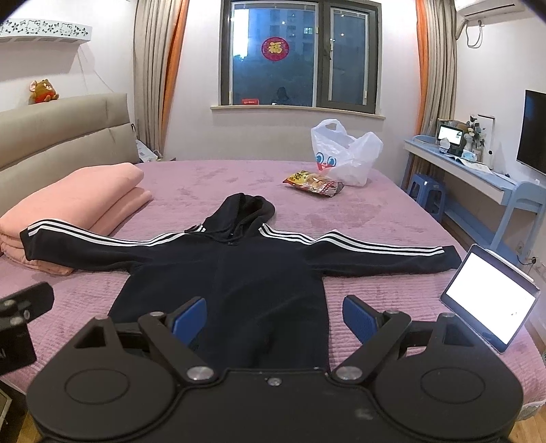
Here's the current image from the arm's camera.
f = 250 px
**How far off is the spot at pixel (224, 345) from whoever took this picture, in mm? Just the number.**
438

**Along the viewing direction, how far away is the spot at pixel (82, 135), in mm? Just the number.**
1166

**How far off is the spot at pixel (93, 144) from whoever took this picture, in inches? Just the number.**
49.5

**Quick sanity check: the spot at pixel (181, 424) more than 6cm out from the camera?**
no

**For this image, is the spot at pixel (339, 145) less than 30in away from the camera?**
no

